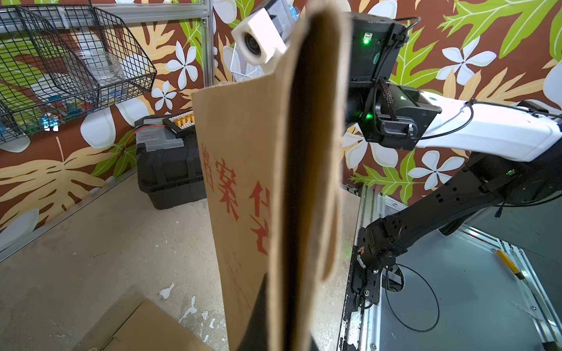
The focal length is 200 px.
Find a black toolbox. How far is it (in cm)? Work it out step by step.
Position in the image: (168, 162)
Edge pixels: (162, 127), (174, 205)
Apparent span = sqrt((174 - 162)^2 + (205 - 127)^2) = 79 px
Physical span: about 20.1 cm
Depth = focal length * physical span / apparent span = 200 * 20.1 / 79 = 50.9 cm
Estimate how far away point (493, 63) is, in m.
0.453
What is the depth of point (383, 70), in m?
0.218
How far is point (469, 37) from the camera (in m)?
0.446
